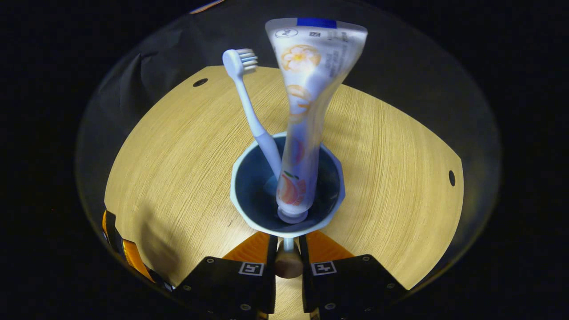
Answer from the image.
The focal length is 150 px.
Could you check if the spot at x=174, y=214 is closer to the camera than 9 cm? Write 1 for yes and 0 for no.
0
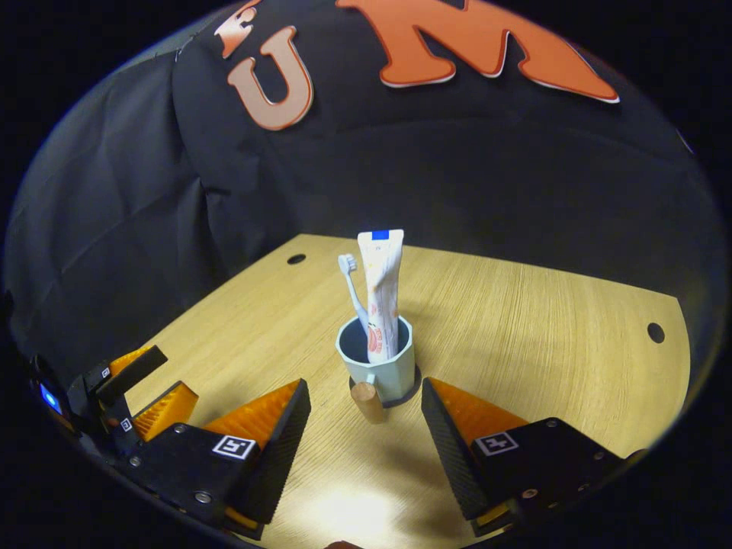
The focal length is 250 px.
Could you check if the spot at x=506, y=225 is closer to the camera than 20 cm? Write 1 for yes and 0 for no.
0
